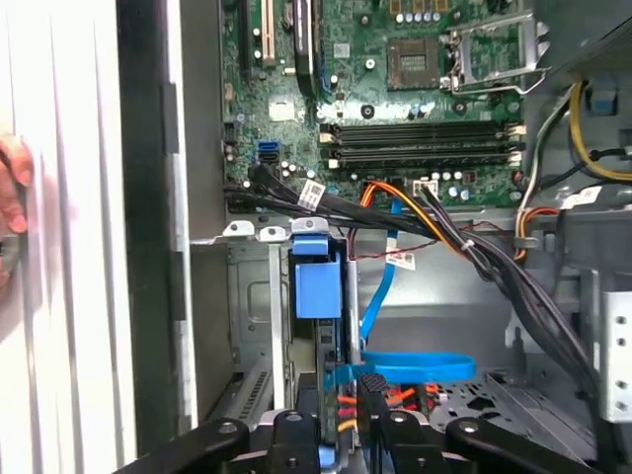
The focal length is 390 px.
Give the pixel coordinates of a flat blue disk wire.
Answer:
[416,368]

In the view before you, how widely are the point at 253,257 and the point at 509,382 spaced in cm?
24.3

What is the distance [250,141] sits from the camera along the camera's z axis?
1.062 feet

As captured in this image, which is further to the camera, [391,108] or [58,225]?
[58,225]

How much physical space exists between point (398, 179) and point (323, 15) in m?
0.148

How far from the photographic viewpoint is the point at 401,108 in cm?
31.9

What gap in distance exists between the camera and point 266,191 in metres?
0.278

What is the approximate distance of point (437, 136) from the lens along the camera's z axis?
1.023 feet

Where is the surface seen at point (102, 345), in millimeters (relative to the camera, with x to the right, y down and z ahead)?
(-194, 95, 356)

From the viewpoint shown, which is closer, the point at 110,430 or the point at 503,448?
the point at 503,448

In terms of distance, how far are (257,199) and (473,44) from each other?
8.49 inches

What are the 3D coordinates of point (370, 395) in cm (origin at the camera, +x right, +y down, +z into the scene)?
(2.0, 5.4, 13.7)

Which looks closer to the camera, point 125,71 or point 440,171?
point 125,71

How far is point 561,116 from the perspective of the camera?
30.5cm

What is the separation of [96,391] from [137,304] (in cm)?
24.8

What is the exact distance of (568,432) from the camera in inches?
9.52

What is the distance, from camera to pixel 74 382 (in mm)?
359

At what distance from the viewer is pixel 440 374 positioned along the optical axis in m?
0.183
